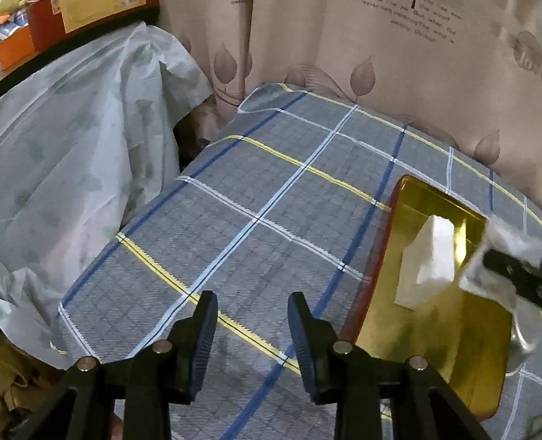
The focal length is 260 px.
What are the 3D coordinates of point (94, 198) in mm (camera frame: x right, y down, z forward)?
(-452, -60, 548)

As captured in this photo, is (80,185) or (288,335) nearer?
(288,335)

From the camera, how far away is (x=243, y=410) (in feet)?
0.519

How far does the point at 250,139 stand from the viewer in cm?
36.4

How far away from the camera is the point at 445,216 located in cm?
27.8

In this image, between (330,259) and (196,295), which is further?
(330,259)

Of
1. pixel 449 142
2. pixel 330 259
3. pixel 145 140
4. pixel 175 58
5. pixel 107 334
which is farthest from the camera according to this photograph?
pixel 145 140

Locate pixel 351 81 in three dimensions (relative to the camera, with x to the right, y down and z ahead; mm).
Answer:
(165, -278, 446)

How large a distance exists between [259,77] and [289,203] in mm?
316

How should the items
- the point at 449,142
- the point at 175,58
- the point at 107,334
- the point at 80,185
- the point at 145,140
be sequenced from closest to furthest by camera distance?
the point at 107,334 → the point at 449,142 → the point at 80,185 → the point at 175,58 → the point at 145,140

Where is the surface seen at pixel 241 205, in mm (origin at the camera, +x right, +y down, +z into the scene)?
(-33, -16, 288)

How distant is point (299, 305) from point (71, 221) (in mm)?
671

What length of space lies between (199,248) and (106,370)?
0.190 metres

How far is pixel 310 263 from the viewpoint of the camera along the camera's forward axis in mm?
249

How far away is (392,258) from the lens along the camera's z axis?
256 mm

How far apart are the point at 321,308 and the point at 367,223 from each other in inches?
4.73

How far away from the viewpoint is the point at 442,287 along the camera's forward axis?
0.178m

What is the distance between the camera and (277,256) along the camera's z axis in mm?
252

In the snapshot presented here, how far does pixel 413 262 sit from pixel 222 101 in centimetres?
48.7

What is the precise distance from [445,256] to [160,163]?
738 millimetres

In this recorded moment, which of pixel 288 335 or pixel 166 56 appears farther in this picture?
pixel 166 56

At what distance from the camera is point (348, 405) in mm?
51

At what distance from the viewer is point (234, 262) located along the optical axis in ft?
0.798
